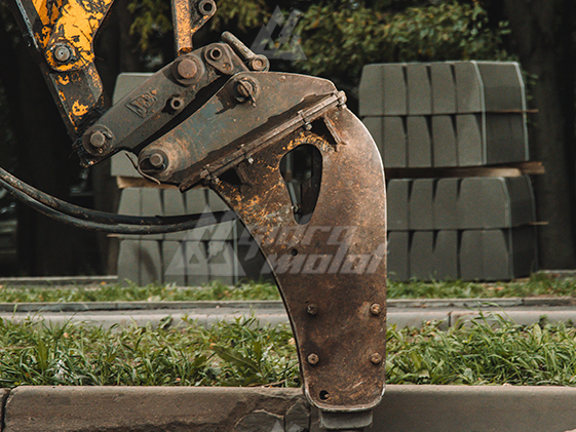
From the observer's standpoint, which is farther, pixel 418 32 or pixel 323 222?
pixel 418 32

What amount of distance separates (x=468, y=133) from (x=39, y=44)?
32.8ft

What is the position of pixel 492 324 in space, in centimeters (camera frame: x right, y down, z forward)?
(130, 69, 1282)

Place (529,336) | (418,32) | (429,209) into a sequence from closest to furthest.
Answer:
(529,336) → (429,209) → (418,32)

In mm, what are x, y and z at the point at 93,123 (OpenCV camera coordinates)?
(-917, -437, 9500)

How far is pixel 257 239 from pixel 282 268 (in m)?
0.20

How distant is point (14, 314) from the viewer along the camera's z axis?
14232mm

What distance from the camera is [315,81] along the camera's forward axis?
30.2 ft

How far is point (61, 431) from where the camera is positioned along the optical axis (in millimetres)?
10084

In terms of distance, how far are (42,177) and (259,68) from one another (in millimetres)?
22444

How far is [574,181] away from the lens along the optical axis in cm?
3620

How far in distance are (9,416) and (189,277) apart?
10.1m

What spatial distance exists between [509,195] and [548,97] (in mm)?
7127

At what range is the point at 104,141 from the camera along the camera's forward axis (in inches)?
366

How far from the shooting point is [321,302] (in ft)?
29.7

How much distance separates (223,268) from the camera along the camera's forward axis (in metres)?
19.9

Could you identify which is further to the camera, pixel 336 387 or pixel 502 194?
pixel 502 194

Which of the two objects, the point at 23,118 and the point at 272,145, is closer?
the point at 272,145

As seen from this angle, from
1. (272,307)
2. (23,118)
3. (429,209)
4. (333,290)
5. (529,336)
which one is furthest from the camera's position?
(23,118)

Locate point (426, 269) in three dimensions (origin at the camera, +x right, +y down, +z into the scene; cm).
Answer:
(134, 52, 1950)

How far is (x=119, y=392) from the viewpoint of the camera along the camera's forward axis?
33.1 ft

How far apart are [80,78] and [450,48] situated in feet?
50.4

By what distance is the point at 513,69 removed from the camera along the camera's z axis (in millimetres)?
20140
